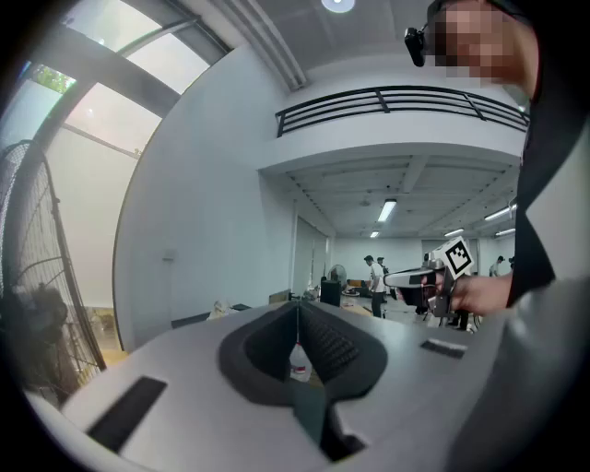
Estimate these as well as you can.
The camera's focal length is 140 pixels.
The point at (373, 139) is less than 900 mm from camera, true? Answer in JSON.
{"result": false}
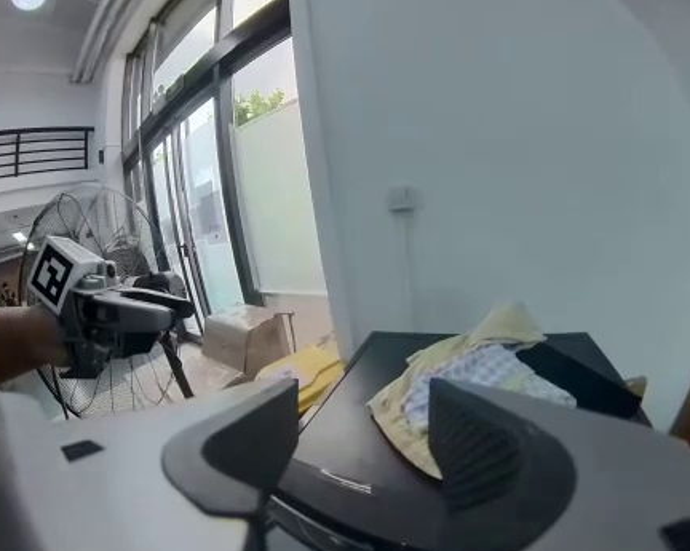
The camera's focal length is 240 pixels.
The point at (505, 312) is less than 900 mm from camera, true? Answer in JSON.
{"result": true}
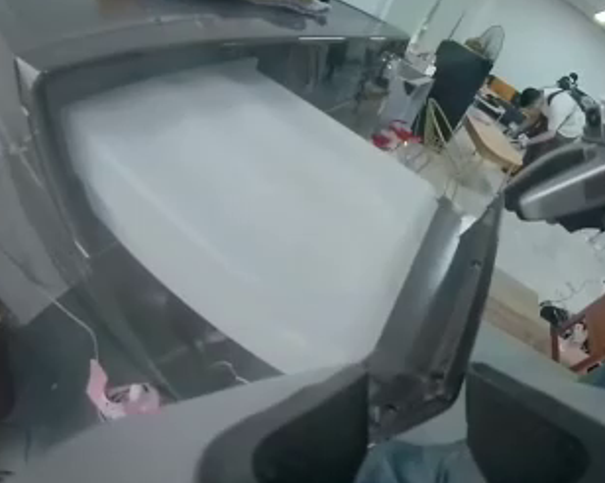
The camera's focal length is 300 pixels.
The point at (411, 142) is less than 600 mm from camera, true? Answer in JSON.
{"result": false}
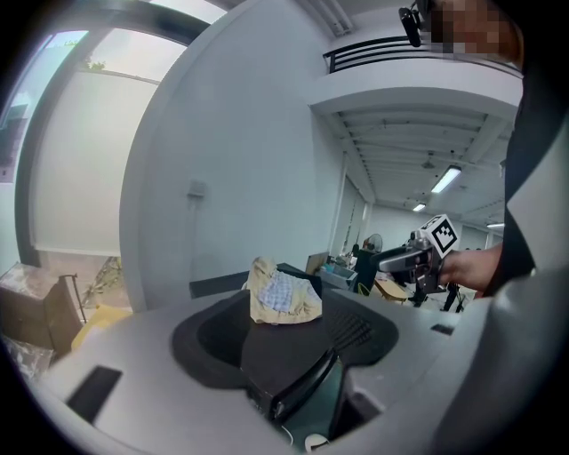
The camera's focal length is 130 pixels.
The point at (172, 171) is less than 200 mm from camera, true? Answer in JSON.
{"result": false}
